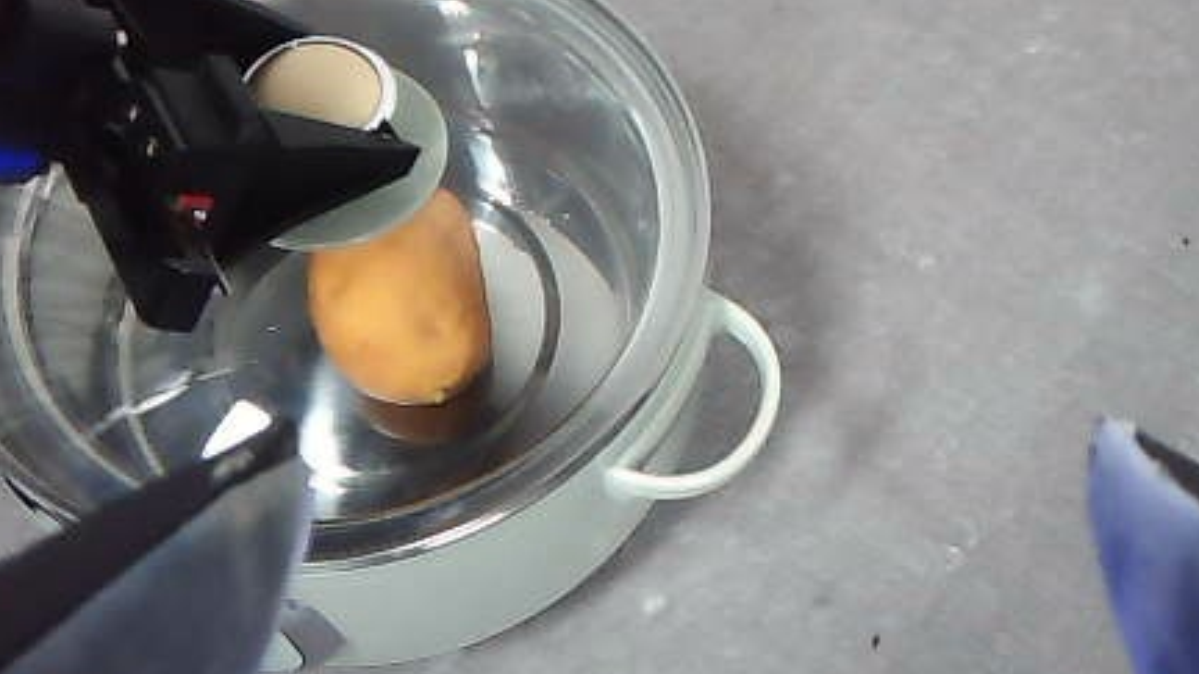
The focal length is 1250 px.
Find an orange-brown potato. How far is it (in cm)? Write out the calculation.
Pixel: (398, 306)
Opposite edges: (325, 353), (482, 276)
Size in the image = sqrt((482 - 325)^2 + (353 - 276)^2) = 175 px
Real size: about 5.9 cm
Distance from the camera = focal length * real size / size in the image = 1250 * 5.9 / 175 = 42.1 cm
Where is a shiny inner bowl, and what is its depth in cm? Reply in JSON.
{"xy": [573, 162], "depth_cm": 47.5}
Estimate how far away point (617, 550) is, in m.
0.488
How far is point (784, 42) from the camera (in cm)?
61.8
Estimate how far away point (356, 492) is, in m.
0.450
